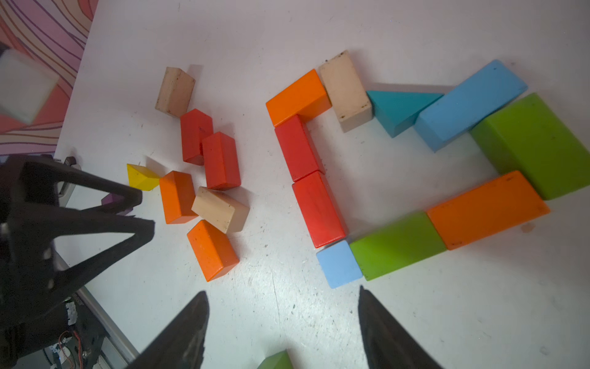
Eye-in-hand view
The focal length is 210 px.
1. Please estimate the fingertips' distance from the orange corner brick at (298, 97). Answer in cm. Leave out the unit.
17.4
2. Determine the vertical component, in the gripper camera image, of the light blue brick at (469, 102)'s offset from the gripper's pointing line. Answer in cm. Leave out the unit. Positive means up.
7.0
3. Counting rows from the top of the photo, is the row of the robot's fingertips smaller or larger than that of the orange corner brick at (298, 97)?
Larger.
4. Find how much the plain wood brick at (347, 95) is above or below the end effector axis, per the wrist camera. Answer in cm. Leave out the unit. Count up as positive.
7.1
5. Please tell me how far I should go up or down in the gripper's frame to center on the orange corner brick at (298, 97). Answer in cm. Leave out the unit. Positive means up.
6.8
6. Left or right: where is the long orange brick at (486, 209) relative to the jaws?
right
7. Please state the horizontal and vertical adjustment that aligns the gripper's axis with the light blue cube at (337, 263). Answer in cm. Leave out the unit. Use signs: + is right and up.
4.2, -4.6
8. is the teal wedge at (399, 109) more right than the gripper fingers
Yes.
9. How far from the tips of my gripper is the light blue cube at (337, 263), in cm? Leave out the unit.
9.1
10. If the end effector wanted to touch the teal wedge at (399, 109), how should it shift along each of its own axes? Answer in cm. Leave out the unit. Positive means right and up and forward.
9.2, 6.4, 11.7
